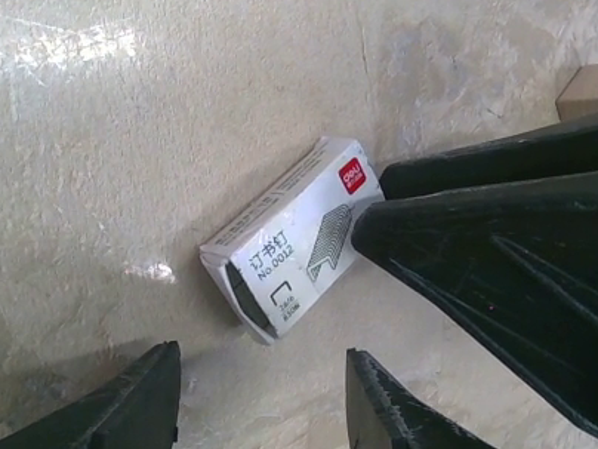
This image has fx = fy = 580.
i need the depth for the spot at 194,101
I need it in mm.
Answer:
153
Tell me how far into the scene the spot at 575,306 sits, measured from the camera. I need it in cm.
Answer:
13.6
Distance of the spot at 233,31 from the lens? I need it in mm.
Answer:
158
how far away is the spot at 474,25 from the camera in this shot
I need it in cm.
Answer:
22.5
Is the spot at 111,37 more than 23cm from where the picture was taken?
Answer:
No
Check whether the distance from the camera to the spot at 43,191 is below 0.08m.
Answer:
No
